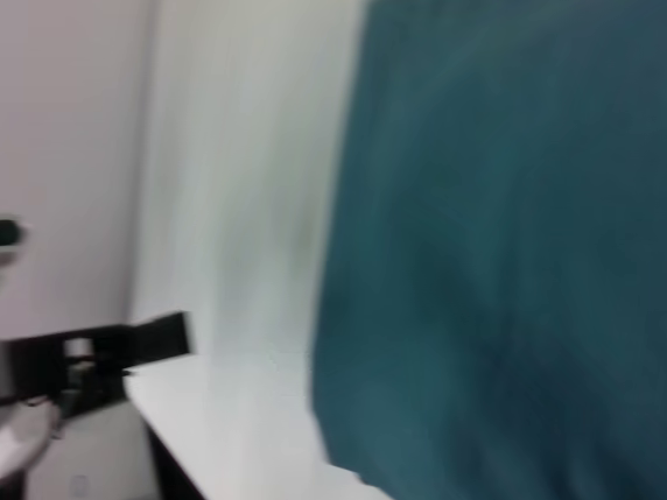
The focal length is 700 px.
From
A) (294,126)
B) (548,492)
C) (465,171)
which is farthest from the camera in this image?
(294,126)

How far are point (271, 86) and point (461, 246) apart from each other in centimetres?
23.2

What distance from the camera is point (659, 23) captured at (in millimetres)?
200

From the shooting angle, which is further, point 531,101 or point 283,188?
point 283,188

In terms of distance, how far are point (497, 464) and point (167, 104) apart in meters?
0.515

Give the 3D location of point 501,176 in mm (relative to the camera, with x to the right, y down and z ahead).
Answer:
(60, -26, 254)

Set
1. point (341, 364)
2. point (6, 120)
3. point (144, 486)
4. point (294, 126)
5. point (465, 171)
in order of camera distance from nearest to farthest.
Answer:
point (465, 171) → point (341, 364) → point (294, 126) → point (6, 120) → point (144, 486)

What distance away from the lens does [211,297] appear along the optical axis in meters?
0.529

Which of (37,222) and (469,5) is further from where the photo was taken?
(37,222)

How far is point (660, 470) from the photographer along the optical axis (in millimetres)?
193

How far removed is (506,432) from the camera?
0.243 m

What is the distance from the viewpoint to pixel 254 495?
43.5 cm

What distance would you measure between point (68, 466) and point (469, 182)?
1790 mm

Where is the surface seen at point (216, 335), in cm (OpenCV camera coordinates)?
(-8.5, 6.2, 51.3)

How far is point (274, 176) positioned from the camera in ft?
1.452

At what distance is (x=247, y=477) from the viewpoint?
0.445m

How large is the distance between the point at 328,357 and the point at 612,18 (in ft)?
0.626

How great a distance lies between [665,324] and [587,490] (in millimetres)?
56

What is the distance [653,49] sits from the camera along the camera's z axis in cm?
20.2

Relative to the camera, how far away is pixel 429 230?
0.283m

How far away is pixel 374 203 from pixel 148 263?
43.2 cm

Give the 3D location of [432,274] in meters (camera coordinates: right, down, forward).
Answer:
(0.039, 0.010, 0.280)

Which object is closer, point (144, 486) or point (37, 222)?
point (37, 222)
